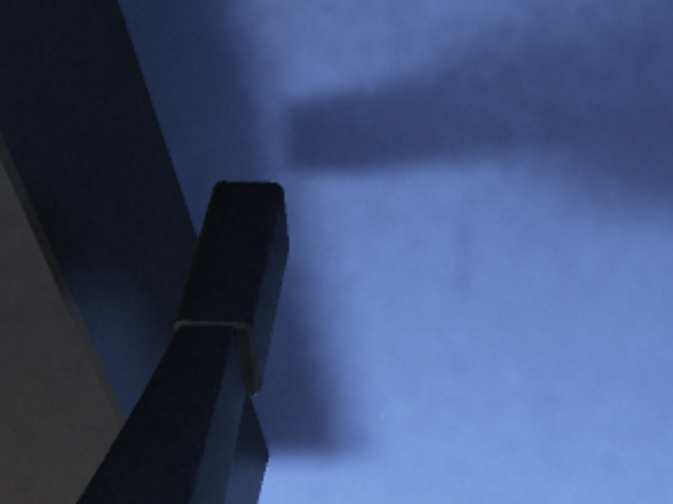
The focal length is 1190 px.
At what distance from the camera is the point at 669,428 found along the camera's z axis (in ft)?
0.670

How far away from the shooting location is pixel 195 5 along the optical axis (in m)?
0.159

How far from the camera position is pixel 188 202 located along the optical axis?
184mm

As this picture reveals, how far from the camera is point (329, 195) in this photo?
0.179m

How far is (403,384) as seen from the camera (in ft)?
0.677

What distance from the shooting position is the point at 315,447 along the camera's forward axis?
222 millimetres

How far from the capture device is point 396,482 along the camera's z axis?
22.6 cm

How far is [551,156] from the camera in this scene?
0.167 meters
